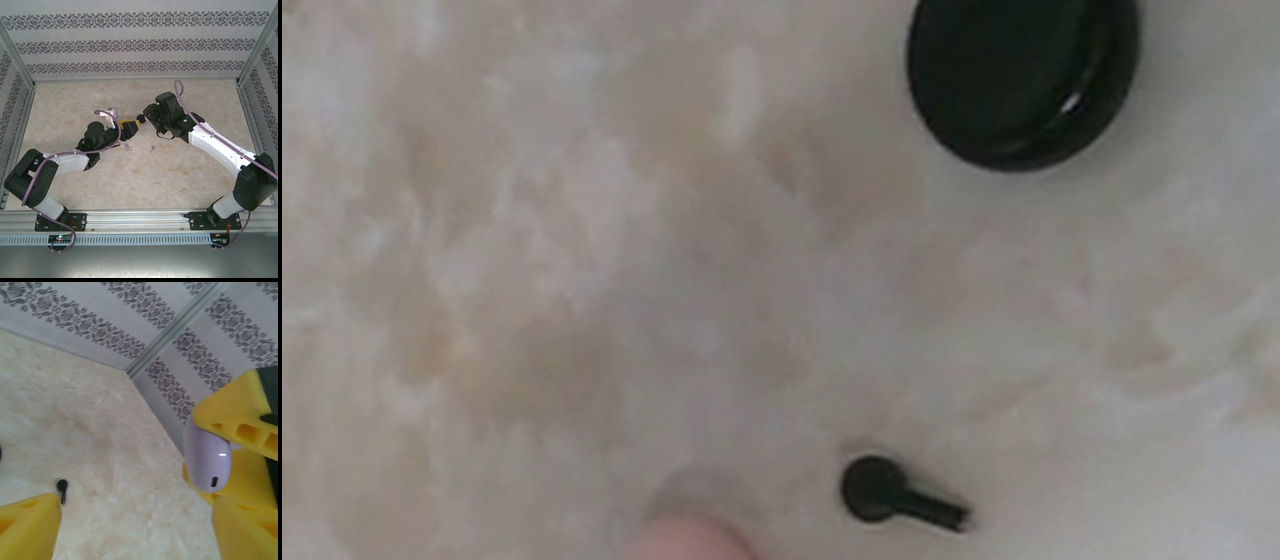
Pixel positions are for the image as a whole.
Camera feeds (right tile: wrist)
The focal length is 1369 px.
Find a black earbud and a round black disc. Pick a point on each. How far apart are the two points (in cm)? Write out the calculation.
Black earbud: pixel (904, 491), depth: about 30.7 cm
Round black disc: pixel (1021, 42), depth: about 26.6 cm
Gap in the image plane: about 9.2 cm
Depth gap = 30.7 - 26.6 = 4.1 cm
Distance = sqrt(gap in the image plane^2 + depth gap^2) = sqrt(9.2^2 + 4.1^2) = 10.1 cm
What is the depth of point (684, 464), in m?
0.367
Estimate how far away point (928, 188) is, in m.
0.307
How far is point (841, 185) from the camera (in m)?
0.323
